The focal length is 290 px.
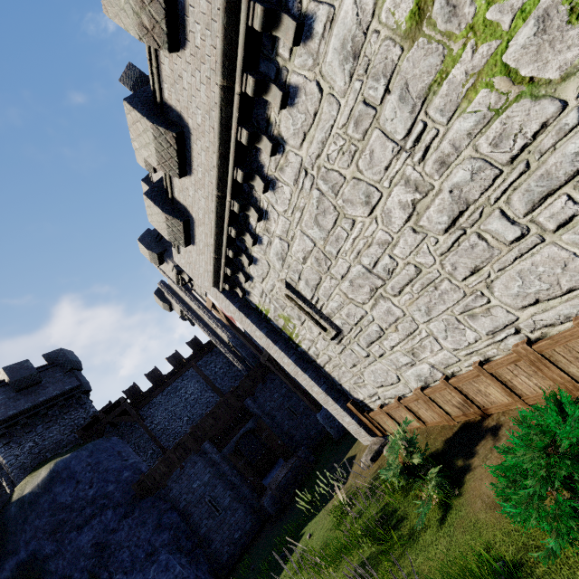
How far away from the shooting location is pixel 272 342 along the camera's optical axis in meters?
10.9

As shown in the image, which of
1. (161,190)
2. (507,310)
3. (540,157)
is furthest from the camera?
(161,190)

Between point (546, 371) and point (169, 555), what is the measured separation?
15245mm

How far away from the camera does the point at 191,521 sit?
13.7m

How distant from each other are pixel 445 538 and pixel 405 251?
16.5ft

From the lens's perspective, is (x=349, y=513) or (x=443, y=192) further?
(x=349, y=513)

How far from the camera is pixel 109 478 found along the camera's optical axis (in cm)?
1415

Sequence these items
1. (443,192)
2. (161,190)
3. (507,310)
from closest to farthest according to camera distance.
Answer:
(443,192) < (507,310) < (161,190)

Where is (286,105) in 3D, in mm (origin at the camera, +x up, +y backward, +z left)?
(3555, -5590, 61)

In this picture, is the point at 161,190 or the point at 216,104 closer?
the point at 216,104

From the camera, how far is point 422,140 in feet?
14.5

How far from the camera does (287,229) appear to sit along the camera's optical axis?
24.9 feet

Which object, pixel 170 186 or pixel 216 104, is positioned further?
pixel 170 186

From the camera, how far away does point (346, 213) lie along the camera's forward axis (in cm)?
609

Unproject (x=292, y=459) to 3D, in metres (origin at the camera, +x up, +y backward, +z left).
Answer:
(-8.80, -15.02, -0.16)

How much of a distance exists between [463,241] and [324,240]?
2.97m

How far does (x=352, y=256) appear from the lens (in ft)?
21.8

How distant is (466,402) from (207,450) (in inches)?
529

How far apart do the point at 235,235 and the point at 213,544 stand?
47.1ft

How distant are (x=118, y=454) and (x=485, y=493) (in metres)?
17.2

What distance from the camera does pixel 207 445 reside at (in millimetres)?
15312

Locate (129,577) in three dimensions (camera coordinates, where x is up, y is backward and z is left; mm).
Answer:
(-11205, -11258, 6209)

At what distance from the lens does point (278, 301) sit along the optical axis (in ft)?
32.6
